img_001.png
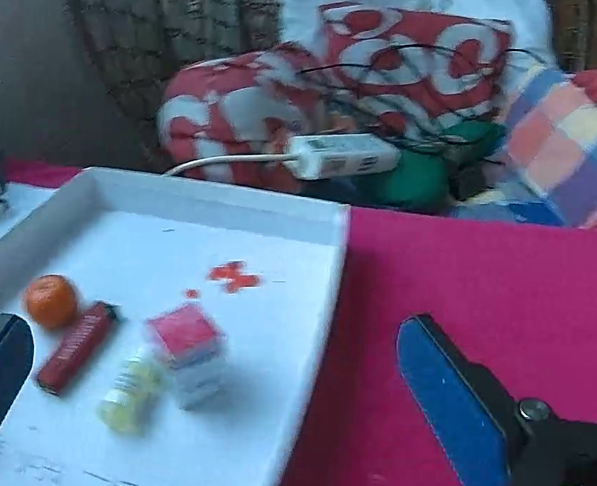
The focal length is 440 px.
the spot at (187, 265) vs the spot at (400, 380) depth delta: 8.0 cm.
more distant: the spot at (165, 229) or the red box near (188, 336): The spot at (165, 229).
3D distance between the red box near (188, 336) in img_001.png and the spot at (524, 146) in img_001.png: 54.2 cm.
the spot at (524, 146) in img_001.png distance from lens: 55.8 cm.
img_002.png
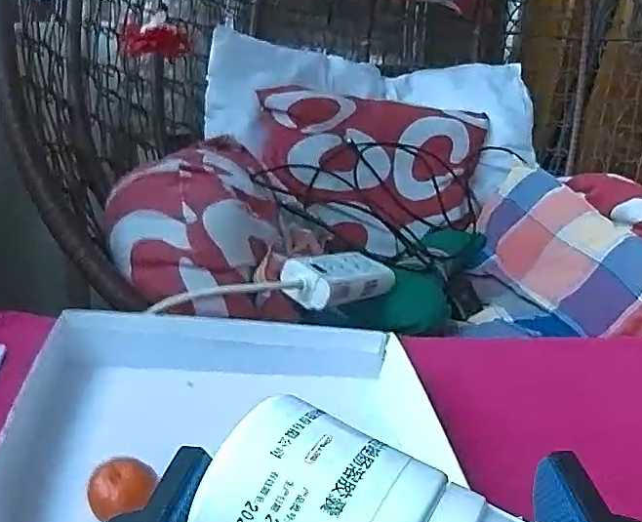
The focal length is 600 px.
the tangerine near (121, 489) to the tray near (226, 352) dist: 16.8 cm.
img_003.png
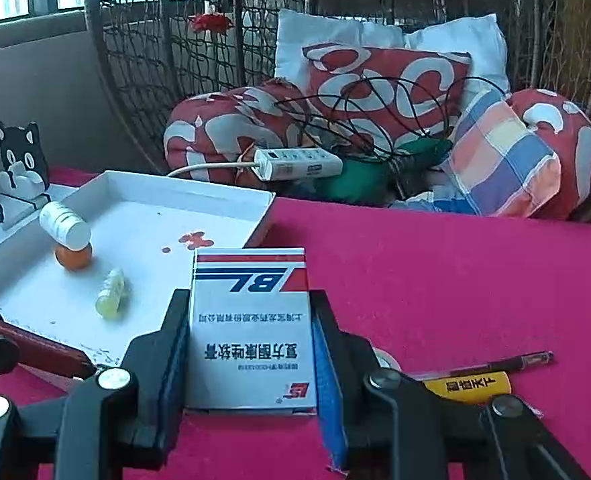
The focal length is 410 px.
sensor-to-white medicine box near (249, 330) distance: 10.5 cm.
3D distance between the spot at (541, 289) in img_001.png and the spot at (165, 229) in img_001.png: 33.3 cm.
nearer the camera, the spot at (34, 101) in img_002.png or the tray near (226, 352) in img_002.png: The tray near (226, 352) in img_002.png.
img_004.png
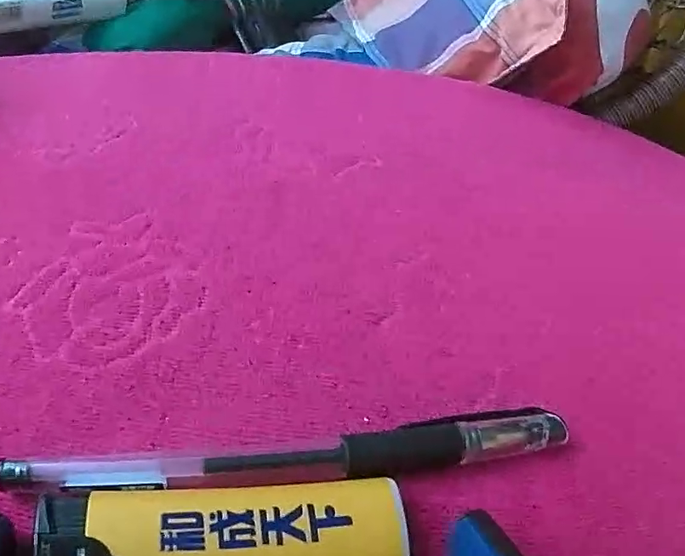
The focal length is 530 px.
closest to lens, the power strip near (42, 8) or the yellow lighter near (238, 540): The yellow lighter.
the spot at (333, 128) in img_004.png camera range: 23.7 cm.
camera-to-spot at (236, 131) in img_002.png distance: 88.8 cm.
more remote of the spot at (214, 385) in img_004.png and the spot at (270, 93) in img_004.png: The spot at (270, 93) in img_004.png.
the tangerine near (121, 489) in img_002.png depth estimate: 28.0 cm.
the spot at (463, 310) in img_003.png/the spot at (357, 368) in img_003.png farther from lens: The spot at (463, 310) in img_003.png.
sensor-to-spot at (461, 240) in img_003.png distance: 44.6 cm.
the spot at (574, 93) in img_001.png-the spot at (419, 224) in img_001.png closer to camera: The spot at (419, 224) in img_001.png.
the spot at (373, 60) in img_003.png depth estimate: 84.7 cm.
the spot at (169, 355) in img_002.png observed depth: 43.0 cm.
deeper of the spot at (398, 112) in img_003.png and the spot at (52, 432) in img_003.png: The spot at (398, 112) in img_003.png.
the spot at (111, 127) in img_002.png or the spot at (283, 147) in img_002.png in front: The spot at (111, 127) in img_002.png.
